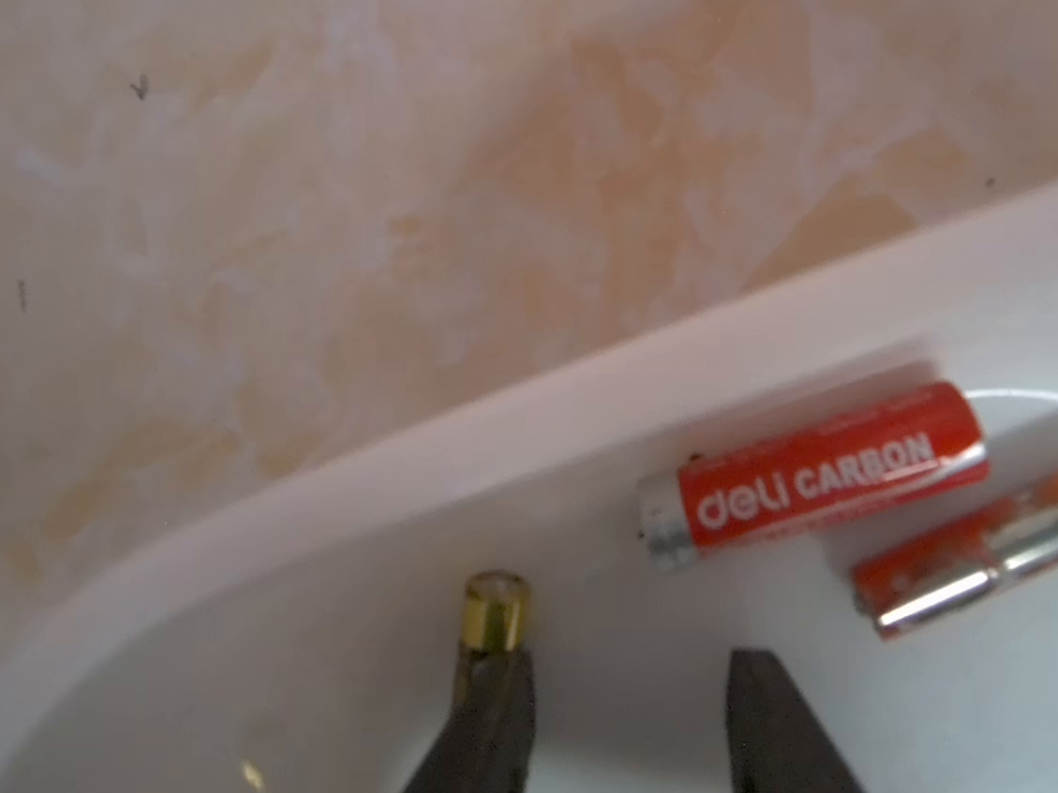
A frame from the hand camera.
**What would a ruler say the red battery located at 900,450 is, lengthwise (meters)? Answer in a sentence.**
Taking its longest dimension, the red battery located at 900,450 measures about 0.051 m.

